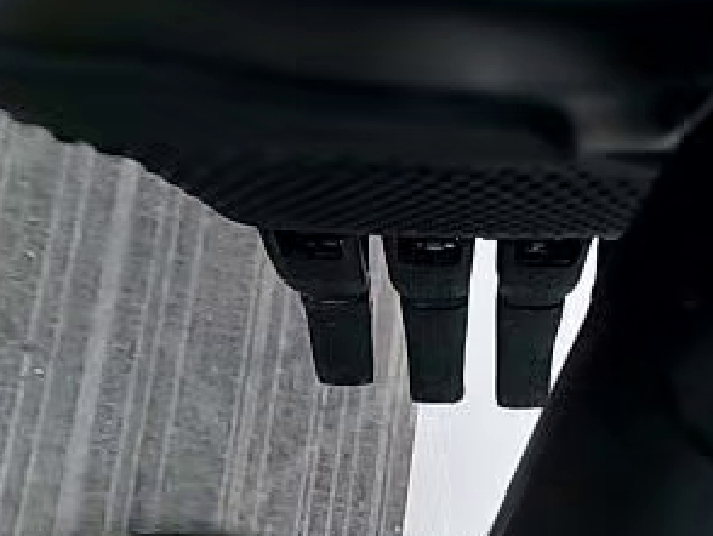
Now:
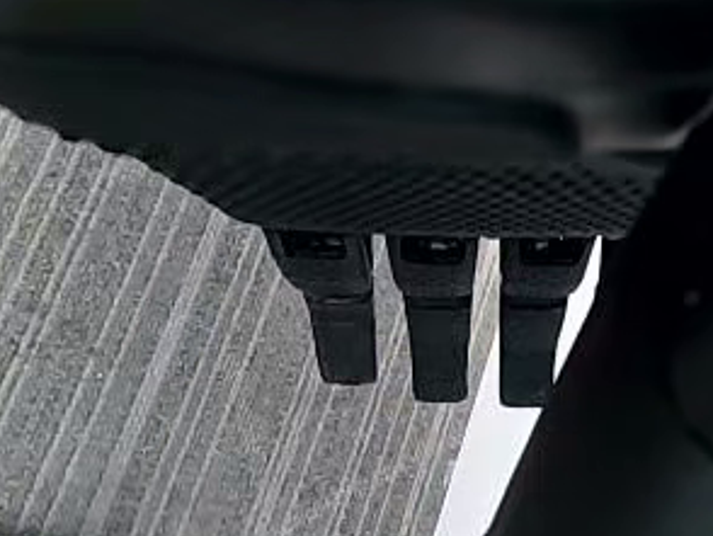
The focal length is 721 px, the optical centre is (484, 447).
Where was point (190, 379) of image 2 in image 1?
[131, 360]
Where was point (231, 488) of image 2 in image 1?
[198, 462]
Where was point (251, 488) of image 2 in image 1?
[217, 459]
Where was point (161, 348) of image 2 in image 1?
[94, 332]
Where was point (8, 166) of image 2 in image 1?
out of view
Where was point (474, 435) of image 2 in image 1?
hidden
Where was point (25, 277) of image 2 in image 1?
out of view
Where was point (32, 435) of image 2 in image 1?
out of view
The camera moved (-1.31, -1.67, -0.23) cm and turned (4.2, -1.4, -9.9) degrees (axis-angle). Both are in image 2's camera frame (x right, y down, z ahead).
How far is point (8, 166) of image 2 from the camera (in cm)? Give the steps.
Same point in image 1: out of view, so can't triangulate
Depth by eye ≈ 53.9 cm
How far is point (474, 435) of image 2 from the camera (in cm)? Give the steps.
Same point in image 1: hidden, so can't triangulate
Depth by eye ≈ 68.6 cm
